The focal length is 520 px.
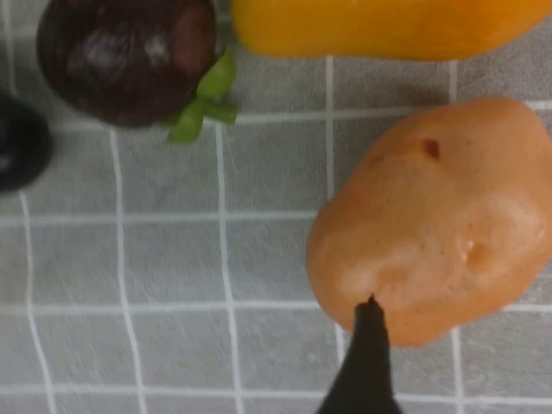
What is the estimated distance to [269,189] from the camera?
224 millimetres

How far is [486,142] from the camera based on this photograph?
154 millimetres

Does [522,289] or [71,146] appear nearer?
[522,289]

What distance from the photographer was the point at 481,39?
164mm

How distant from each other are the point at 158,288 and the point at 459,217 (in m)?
0.145

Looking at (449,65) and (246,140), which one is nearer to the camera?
(449,65)

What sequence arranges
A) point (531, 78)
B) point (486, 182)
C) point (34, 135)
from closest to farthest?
point (486, 182)
point (531, 78)
point (34, 135)

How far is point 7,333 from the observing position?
0.867ft

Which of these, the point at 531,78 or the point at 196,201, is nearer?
the point at 531,78

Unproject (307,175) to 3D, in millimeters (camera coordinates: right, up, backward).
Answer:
(13, 13, -219)

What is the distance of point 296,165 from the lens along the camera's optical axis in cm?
22.0

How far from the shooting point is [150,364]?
0.814 feet

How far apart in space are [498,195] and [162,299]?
156 mm

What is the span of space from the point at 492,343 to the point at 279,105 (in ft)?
0.436

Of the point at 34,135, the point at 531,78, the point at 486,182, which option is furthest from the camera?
the point at 34,135

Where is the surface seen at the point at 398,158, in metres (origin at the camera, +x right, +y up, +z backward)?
(0.038, 0.015, -0.160)

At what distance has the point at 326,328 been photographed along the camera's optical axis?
0.740ft

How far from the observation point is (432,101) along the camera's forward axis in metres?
0.205

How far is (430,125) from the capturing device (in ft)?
0.532

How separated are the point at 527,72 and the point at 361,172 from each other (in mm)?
82

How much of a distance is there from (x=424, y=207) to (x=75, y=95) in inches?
4.90

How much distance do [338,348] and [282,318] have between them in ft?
0.091

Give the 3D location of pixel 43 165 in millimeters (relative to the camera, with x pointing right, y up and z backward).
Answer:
(-98, 18, -227)
